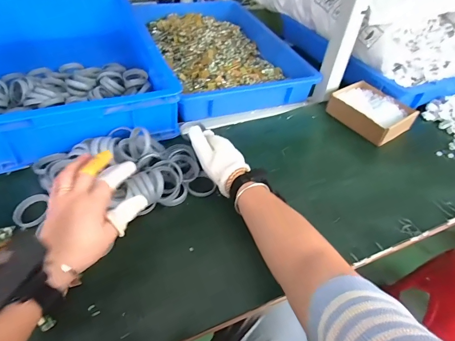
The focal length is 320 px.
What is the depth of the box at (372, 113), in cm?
76.8
